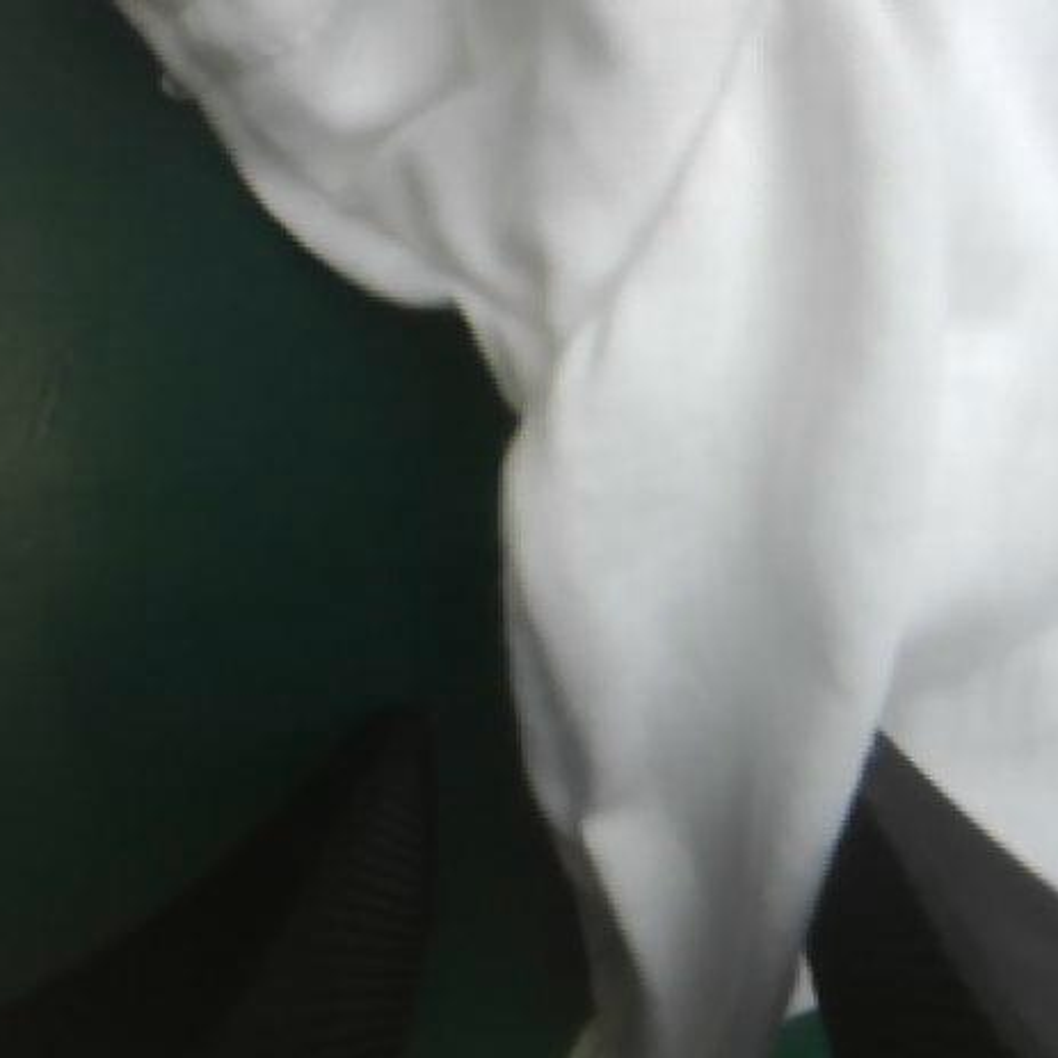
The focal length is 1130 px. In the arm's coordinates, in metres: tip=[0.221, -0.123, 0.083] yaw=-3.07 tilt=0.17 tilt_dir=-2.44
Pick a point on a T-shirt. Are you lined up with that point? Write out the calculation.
T-shirt: at (988, 343)
Spot straight below the gripper: (629, 788)
Gap right in the picture ≈ 0.035 m
Gap up in the picture ≈ 0.047 m
Picture right, in the arm's axes = (cos(yaw), sin(yaw)) = (cos(-3.07), sin(-3.07)) = (-0.997, -0.072)
Picture up, in the arm's axes = (-sin(yaw), cos(yaw)) = (0.072, -0.997)
Move = gap right · picture right + gap up · picture up = 0.035 · (-0.997, -0.072) + 0.047 · (0.072, -0.997) = (-0.032, -0.049) m
Goal = tip + move = (0.221, -0.123) + (-0.032, -0.049) = (0.189, -0.172) m
Distance to move = √((-0.032)² + (-0.049)²) = 0.059 m
Lined up (within 0.02 m)? 0.059 ≥ 0.02, so no
